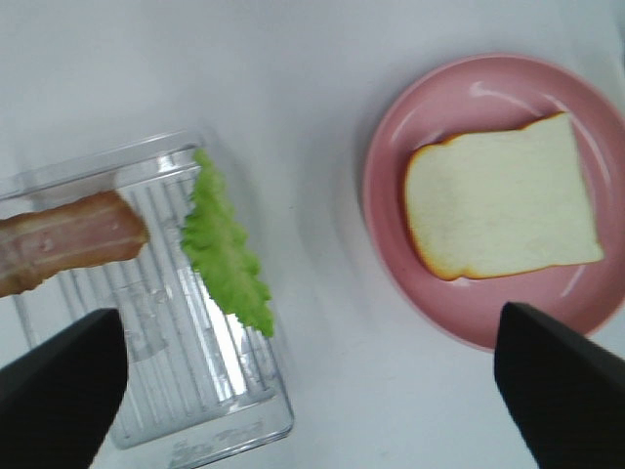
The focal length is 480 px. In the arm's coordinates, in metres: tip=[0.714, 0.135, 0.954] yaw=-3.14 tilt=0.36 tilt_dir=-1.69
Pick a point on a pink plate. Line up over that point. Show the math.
Pink plate: at (500, 92)
Going straight down, the gripper lands at: (288, 255)
Gap right in the image ≈ 0.154 m
Gap up in the image ≈ 0.124 m
Image right, in the arm's axes = (cos(yaw), sin(yaw)) = (cos(-3.14), sin(-3.14)) = (-1.000, -0.002)
Image up, in the arm's axes = (-sin(yaw), cos(yaw)) = (0.002, -1.000)
Move = gap right × image right + gap up × image up = 0.154 × (-1.000, -0.002) + 0.124 × (0.002, -1.000) = (-0.154, -0.124) m
Goal = tip + move = (0.714, 0.135) + (-0.154, -0.124) = (0.560, 0.011) m
Distance to move = √((-0.154)² + (-0.124)²) = 0.198 m
Lined up before the move (within 0.02 m)? 0.198 ≥ 0.02, so no
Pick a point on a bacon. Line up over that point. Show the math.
Bacon: at (96, 230)
Going straight down, the gripper lands at: (288, 255)
Gap right in the image ≈ -0.132 m
Gap up in the image ≈ 0.017 m
Image right, in the arm's axes = (cos(yaw), sin(yaw)) = (cos(-3.14), sin(-3.14)) = (-1.000, -0.002)
Image up, in the arm's axes = (-sin(yaw), cos(yaw)) = (0.002, -1.000)
Move = gap right × image right + gap up × image up = -0.132 × (-1.000, -0.002) + 0.017 × (0.002, -1.000) = (0.132, -0.017) m
Goal = tip + move = (0.714, 0.135) + (0.132, -0.017) = (0.846, 0.118) m
Distance to move = √(0.132² + (-0.017)²) = 0.133 m
Lined up before the move (within 0.02 m)? 0.133 ≥ 0.02, so no
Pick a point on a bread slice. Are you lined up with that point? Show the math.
Bread slice: at (498, 205)
Going straight down, the gripper lands at: (288, 255)
Gap right in the image ≈ 0.143 m
Gap up in the image ≈ 0.040 m
Image right, in the arm's axes = (cos(yaw), sin(yaw)) = (cos(-3.14), sin(-3.14)) = (-1.000, -0.002)
Image up, in the arm's axes = (-sin(yaw), cos(yaw)) = (0.002, -1.000)
Move = gap right × image right + gap up × image up = 0.143 × (-1.000, -0.002) + 0.040 × (0.002, -1.000) = (-0.143, -0.040) m
Goal = tip + move = (0.714, 0.135) + (-0.143, -0.040) = (0.571, 0.095) m
Distance to move = √((-0.143)² + (-0.040)²) = 0.148 m
Lined up (within 0.02 m)? 0.148 ≥ 0.02, so no
